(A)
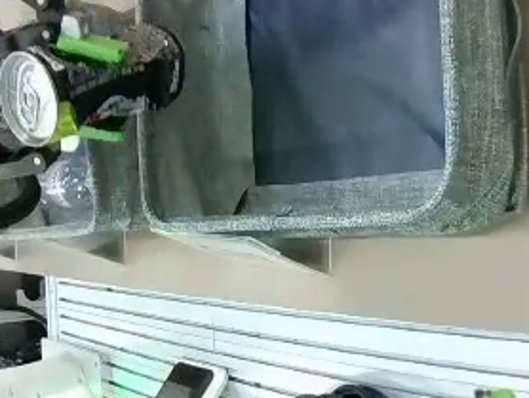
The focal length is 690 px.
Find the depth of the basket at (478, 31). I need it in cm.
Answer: 33.2 centimeters
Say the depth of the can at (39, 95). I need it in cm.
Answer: 35.2 centimeters
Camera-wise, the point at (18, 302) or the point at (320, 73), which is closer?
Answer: the point at (320, 73)
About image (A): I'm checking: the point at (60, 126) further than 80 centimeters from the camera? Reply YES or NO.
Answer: NO
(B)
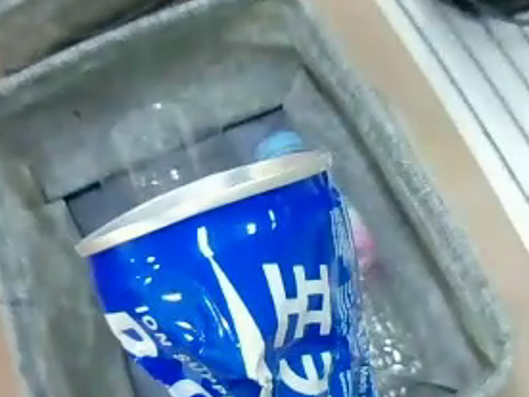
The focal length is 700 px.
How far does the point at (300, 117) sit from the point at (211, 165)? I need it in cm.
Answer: 6.5 centimeters
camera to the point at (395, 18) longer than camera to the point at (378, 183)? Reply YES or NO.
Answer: YES
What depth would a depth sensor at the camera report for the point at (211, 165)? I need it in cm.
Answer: 45.7 centimeters
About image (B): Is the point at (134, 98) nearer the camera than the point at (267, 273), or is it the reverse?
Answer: the point at (267, 273)
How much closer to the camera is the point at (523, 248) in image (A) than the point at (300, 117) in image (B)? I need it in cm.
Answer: 7.0 centimeters
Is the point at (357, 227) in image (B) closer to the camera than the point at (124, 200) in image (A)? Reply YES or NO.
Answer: YES
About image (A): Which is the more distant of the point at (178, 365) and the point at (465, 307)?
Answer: the point at (178, 365)
